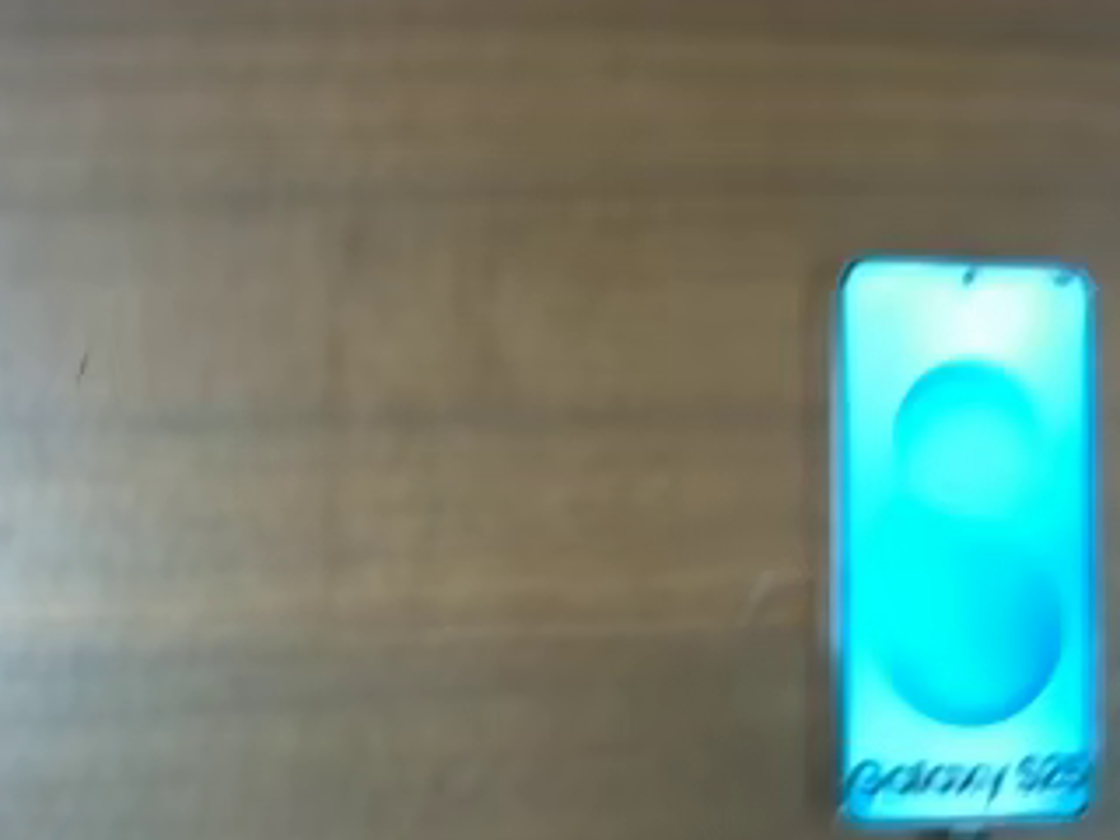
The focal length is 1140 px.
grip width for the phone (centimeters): 7.0
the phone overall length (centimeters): 14.4
